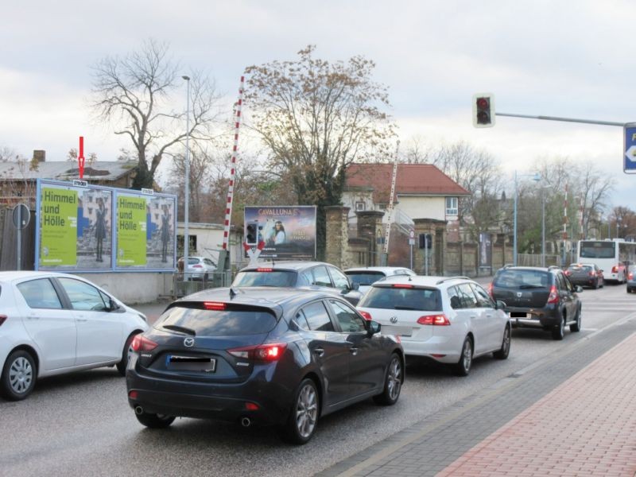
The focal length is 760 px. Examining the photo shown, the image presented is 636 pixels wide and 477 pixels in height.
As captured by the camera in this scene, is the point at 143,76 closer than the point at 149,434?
No

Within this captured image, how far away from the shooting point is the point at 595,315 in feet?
81.8

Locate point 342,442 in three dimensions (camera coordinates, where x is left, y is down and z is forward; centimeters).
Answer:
(-24, 200, 742)

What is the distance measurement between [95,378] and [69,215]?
10765 millimetres

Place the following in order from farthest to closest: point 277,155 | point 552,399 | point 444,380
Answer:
point 277,155, point 444,380, point 552,399

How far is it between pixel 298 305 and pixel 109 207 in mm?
16095

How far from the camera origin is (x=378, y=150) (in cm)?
4544

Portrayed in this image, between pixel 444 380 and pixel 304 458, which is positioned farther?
pixel 444 380

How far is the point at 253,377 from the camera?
6715mm

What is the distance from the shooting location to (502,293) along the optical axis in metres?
17.1

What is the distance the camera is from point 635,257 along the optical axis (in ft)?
185

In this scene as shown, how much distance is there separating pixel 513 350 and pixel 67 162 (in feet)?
184

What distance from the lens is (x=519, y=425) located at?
25.4ft

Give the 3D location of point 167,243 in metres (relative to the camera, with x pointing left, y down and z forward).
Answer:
(4.97, 0.17, 24.98)

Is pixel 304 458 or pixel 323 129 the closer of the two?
pixel 304 458

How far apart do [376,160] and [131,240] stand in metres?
24.8

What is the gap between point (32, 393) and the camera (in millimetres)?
9734

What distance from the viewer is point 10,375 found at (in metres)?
8.99

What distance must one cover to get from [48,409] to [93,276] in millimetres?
13709

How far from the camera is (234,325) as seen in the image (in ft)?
23.1

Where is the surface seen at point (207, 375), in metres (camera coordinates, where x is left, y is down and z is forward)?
(1.00, 1.24, 6.82)

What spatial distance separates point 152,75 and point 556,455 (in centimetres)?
5332

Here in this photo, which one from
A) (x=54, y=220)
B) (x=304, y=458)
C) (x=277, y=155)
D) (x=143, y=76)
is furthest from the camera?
(x=143, y=76)
